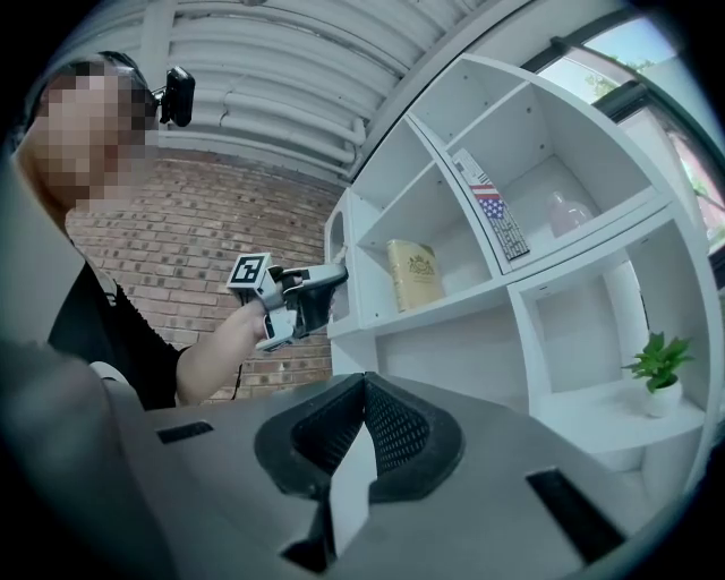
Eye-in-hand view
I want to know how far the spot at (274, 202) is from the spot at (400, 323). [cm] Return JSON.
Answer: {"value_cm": 107.0}
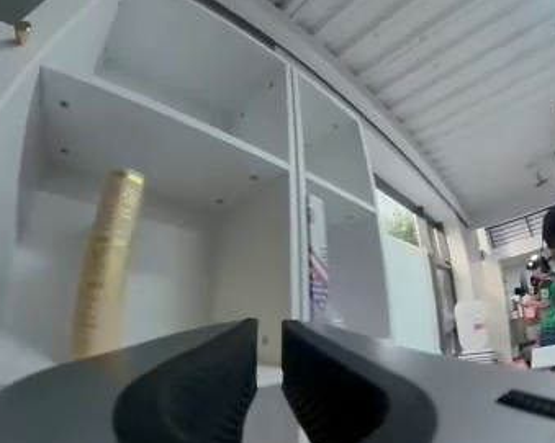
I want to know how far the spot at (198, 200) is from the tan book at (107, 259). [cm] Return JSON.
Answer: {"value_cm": 30.0}
